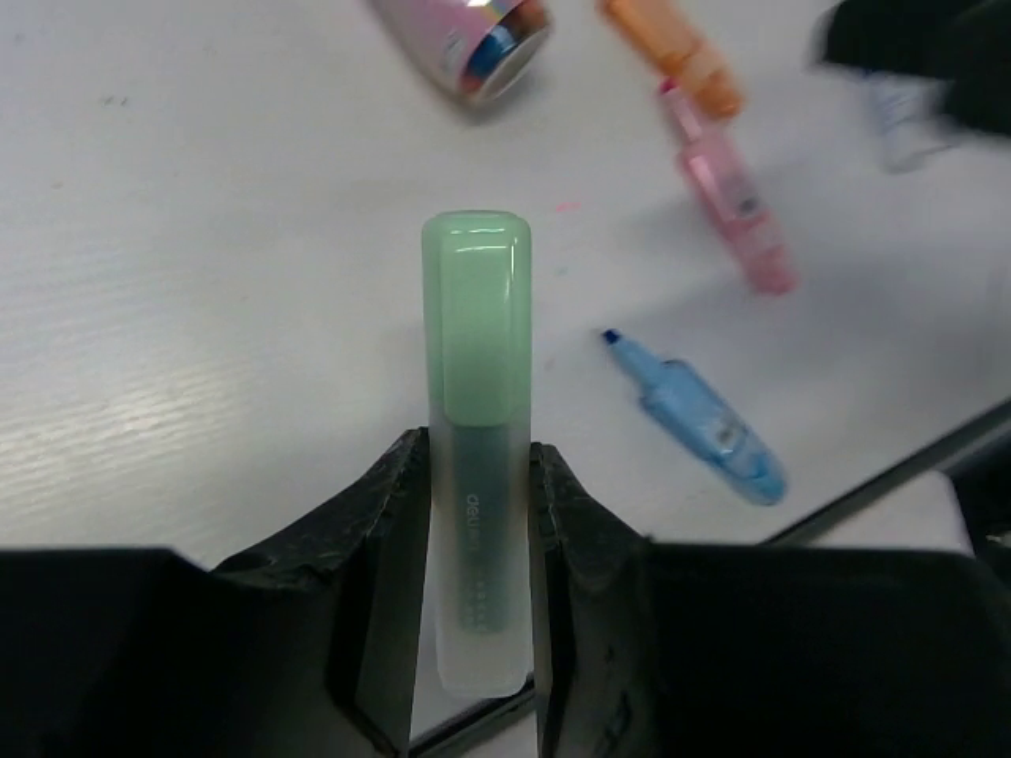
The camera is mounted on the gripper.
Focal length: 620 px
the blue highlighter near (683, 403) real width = 2.6 cm
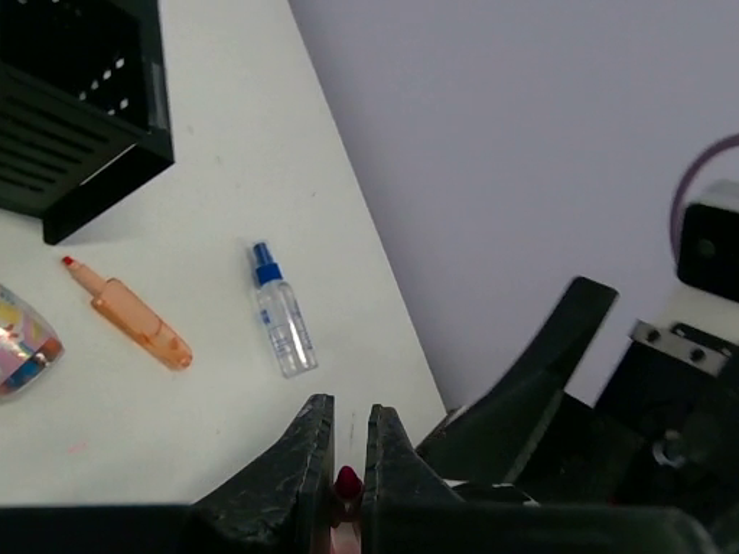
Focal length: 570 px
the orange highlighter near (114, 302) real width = 2.5 cm
